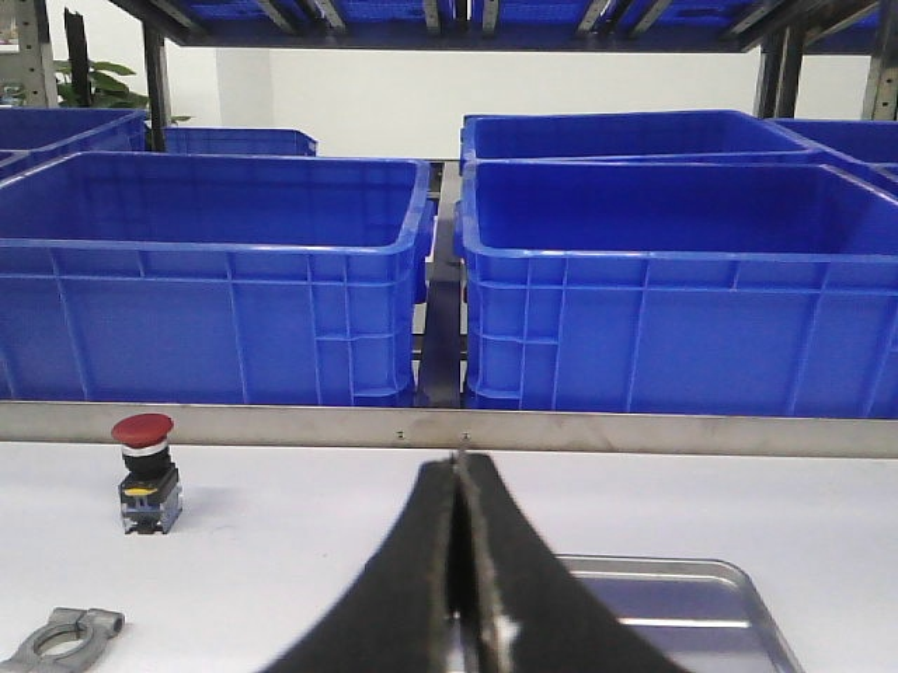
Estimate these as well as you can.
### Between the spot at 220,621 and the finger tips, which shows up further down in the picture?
the spot at 220,621

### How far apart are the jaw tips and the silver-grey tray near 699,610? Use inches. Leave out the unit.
13.6

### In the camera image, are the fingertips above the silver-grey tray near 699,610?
yes

